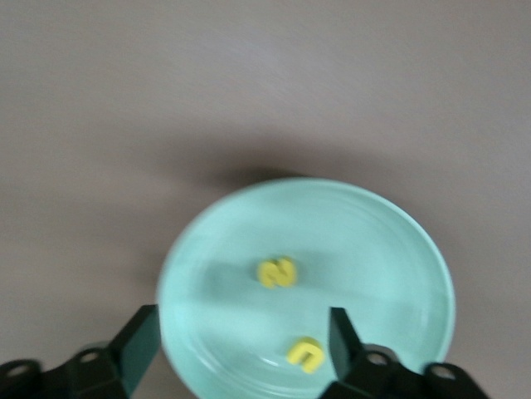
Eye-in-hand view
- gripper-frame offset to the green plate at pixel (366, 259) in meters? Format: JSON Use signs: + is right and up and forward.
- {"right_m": 0.080, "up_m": 0.012, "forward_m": 0.060}
